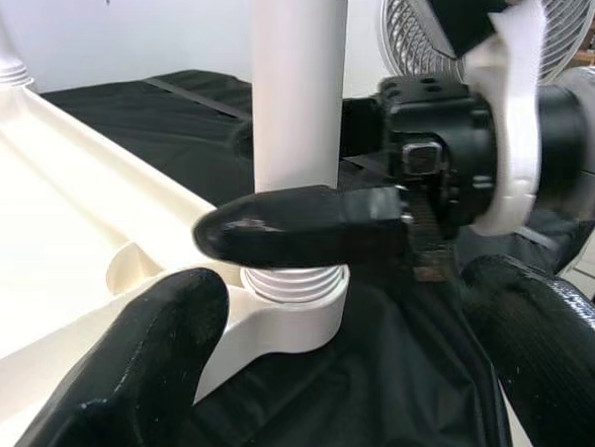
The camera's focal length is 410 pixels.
Work out whether the point at (507, 226) or the point at (320, 392) is the more distant one. Reply in plain English.
The point at (320, 392) is farther.
Please determine how far apart the point at (32, 241) and the point at (507, 226) are. (in millimeters) Reply in plain English.
About 240 millimetres apart.
How much more depth does the point at (32, 241) have than the point at (253, 395) (millimeters)? Reply in plain English.
Close to 55 millimetres.
Q: distance between the point at (565, 124) and the point at (320, 392) (millimeters)? Reply in plain English.
Best guess: 140 millimetres.
please estimate depth for the point at (236, 432)
(in millimeters) Reply in plain English.
163 millimetres, roughly.
